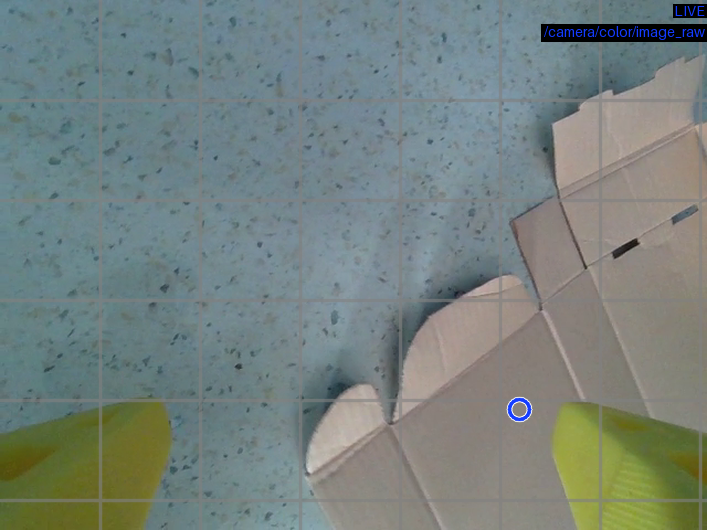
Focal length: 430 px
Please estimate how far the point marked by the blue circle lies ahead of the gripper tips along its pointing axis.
9.1 centimeters
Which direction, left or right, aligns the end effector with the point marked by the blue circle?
right
